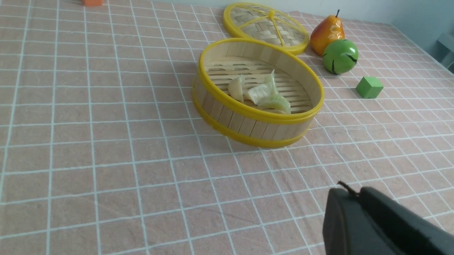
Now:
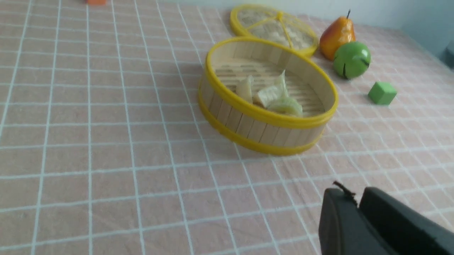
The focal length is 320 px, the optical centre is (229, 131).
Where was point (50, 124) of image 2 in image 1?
[55, 124]
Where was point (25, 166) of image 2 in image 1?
[35, 162]
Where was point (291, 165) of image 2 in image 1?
[280, 156]
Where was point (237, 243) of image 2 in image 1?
[228, 226]
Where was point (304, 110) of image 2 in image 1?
[292, 106]
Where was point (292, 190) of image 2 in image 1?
[280, 179]
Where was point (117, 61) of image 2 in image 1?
[115, 61]
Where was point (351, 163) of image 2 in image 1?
[337, 153]
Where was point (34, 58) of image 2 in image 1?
[37, 61]
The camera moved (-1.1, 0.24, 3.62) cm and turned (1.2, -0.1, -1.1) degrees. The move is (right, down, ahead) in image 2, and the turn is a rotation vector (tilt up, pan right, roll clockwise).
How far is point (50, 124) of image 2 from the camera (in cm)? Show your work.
In image 1: (55, 124)
Lens distortion: small
Without the rotation = (55, 124) rotated by (-1.2, 0.1, 1.1) degrees = (56, 127)
Parallax in x = 56 − 50 = 6 px, too small to triangulate
Depth ≈ 41.0 cm
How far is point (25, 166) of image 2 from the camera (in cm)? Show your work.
In image 1: (35, 162)
Lens distortion: small
Without the rotation = (35, 162) rotated by (-1.2, 0.1, 1.1) degrees = (35, 165)
Parallax in x = 35 − 25 = 10 px
Pixels from centre = 35 − 229 = -194 px
Depth = (focal length × move right − pixels from centre × move ahead) ÷ parallax = (320 × (-1.1) − (-194) × 3.62) ÷ 10 = (-352 − (-702.28)) ÷ 10 = 350.28 ÷ 10 = 35.0 cm
